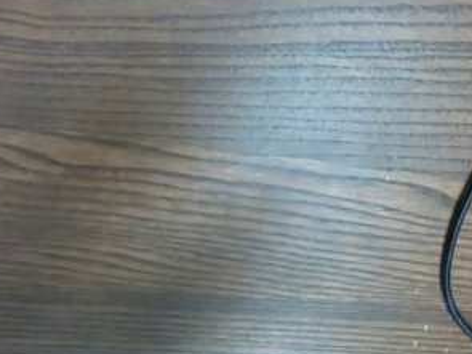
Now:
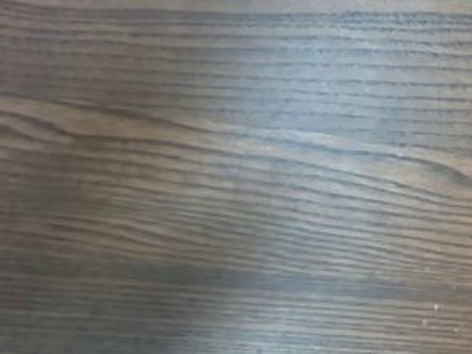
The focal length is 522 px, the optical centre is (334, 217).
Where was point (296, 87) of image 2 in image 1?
[284, 114]
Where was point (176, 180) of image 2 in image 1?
[167, 207]
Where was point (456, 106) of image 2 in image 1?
[441, 130]
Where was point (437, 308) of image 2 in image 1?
[427, 329]
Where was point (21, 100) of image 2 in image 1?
[14, 131]
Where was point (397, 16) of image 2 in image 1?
[382, 45]
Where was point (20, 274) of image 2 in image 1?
[12, 303]
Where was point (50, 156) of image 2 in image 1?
[42, 185]
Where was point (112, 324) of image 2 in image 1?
[104, 350]
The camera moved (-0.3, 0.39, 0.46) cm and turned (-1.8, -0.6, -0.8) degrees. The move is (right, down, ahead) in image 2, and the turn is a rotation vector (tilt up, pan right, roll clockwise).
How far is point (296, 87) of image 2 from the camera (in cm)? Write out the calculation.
Same point in image 1: (284, 114)
Lens distortion: small
Corrected for the turn = (284, 114) rotated by (1.8, 0.6, 0.8) degrees = (291, 96)
Parallax in y = 96 - 87 = 9 px, too small to triangulate
Depth by eye ≈ 25.4 cm
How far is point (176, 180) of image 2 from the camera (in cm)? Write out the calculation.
Same point in image 1: (167, 207)
Lens distortion: small
Corrected for the turn = (167, 207) rotated by (1.8, 0.6, 0.8) degrees = (173, 188)
Parallax in y = 188 - 180 = 8 px, too small to triangulate
Depth by eye ≈ 24.9 cm
